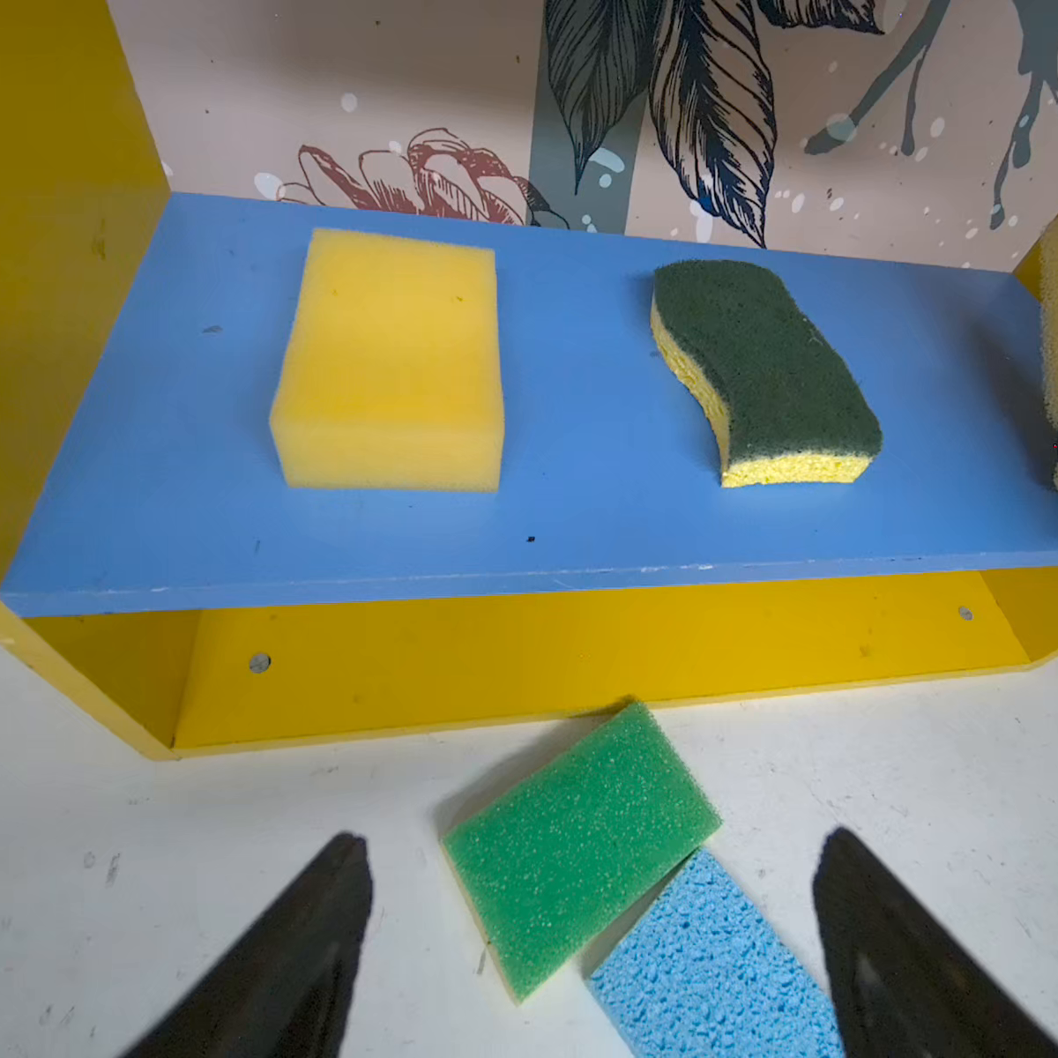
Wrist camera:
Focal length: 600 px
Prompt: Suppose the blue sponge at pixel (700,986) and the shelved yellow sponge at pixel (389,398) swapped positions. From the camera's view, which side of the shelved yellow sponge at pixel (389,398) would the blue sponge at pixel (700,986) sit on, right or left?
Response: Left.

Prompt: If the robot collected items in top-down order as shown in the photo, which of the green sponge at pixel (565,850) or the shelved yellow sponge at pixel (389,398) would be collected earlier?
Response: The shelved yellow sponge.

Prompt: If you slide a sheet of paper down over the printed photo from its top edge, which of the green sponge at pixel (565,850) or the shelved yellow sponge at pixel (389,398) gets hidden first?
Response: The shelved yellow sponge.

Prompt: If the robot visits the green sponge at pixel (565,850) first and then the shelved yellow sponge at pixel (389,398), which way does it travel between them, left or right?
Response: Left.

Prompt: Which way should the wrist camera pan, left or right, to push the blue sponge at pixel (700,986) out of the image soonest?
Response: Left.

